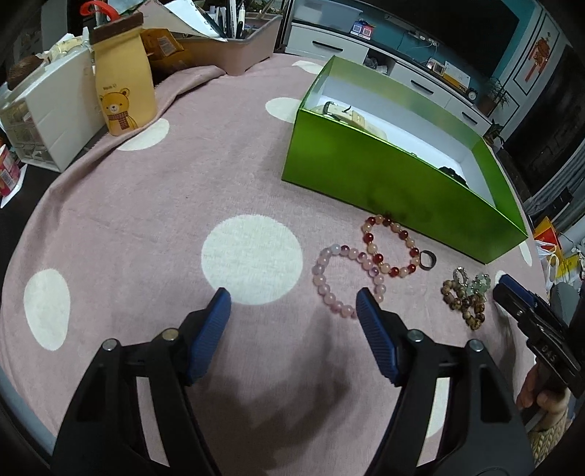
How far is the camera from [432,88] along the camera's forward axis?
131.4cm

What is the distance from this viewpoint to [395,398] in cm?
12.0

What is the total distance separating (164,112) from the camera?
216 mm

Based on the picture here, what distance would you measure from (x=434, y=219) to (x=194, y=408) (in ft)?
0.787

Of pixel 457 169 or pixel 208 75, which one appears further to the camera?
pixel 457 169

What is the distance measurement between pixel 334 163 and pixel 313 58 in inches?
69.02

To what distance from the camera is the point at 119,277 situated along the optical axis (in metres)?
0.123

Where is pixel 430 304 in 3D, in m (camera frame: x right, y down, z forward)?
(0.122, 0.064, 0.165)

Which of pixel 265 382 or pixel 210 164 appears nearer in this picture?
pixel 265 382

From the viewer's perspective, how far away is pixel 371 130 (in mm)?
173

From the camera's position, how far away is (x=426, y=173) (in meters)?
0.143

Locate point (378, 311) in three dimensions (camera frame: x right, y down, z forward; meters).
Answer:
(0.040, 0.037, 0.094)

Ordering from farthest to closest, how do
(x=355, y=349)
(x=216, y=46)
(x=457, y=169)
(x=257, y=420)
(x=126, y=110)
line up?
(x=457, y=169) > (x=216, y=46) > (x=126, y=110) > (x=355, y=349) > (x=257, y=420)

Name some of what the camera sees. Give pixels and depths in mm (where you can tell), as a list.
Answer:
- red-and-cream bead bracelet [391, 246]
- desk [110, 227]: 137 mm

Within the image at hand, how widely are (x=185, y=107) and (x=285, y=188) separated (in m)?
0.177

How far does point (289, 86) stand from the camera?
0.299m

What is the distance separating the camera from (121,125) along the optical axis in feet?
0.578

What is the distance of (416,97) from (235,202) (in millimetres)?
296
